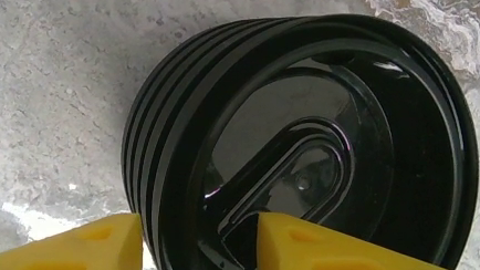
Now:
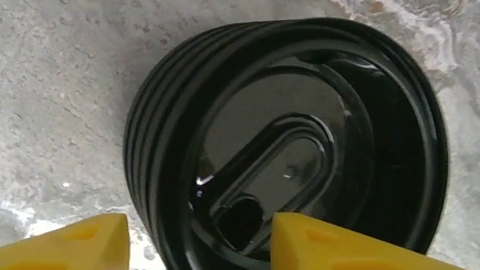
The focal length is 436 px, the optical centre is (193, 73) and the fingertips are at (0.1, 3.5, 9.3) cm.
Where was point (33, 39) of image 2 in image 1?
[39, 30]
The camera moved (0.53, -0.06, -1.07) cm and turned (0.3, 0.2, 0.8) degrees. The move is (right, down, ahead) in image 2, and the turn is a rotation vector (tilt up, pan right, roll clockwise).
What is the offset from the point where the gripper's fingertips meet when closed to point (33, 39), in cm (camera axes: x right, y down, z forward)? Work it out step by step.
In image 1: (39, 30)
Lens distortion: small
Corrected for the turn = (39, 30) rotated by (-0.3, -0.2, -0.8) degrees = (37, 34)
Shift in y = 34 - 39 = -5 px, too small to triangulate
Estimated depth ≈ 15.7 cm
Right of the camera = (x - centre x) * depth / focal length = (33 - 193) * 15.7 / 436 = -5.8 cm
Down from the camera = (y - centre y) * depth / focal length = (39 - 73) * 15.7 / 436 = -1.2 cm
Offset = (right, down, depth) - fingertips = (-5.8, -1.2, 15.7) - (0.1, 3.5, 9.3) = (-5.9, -4.7, 6.4) cm
Would closing now pinch that exact spot? no
